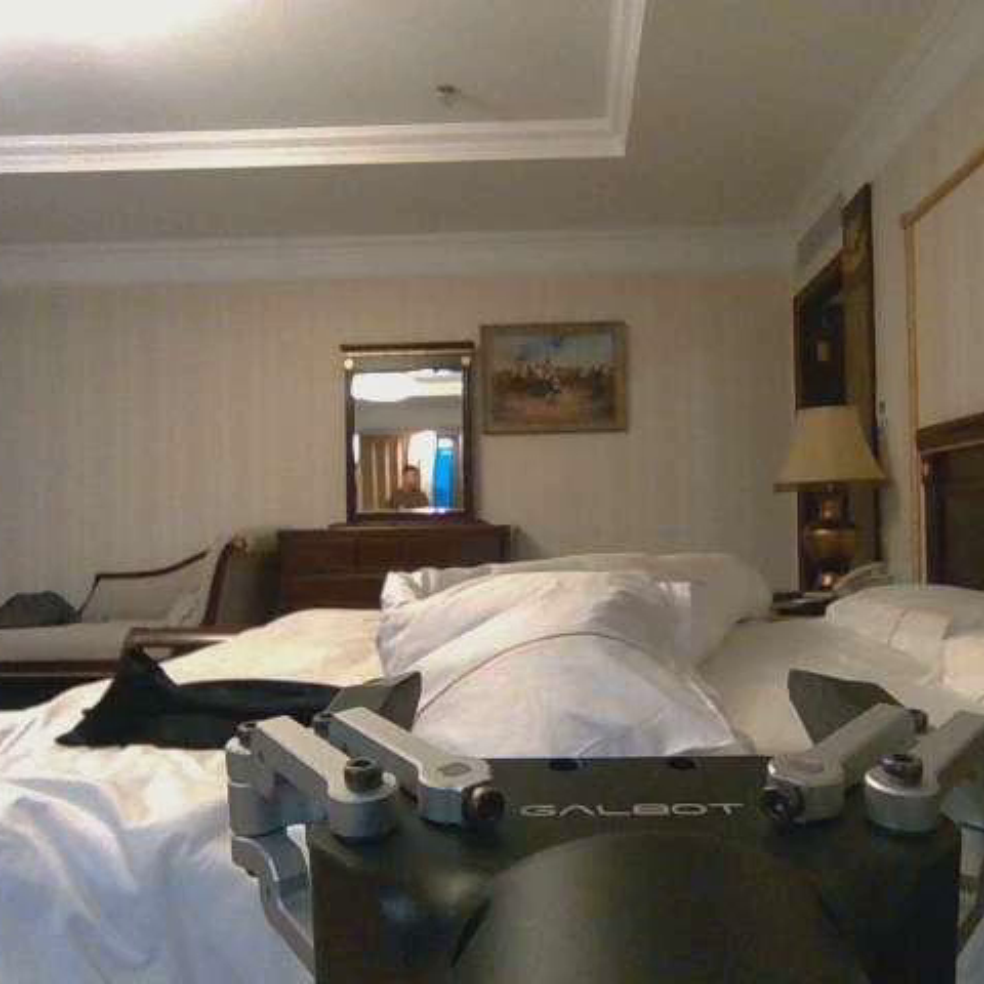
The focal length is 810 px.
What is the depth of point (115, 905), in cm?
76.6
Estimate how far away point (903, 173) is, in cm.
281.8
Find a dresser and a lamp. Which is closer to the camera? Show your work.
Dresser: at (335, 568), depth ≈ 377.6 cm
Lamp: at (831, 456), depth ≈ 288.4 cm
Comparison: 288.4 < 377.6
Answer: lamp
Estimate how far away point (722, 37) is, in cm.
257.1
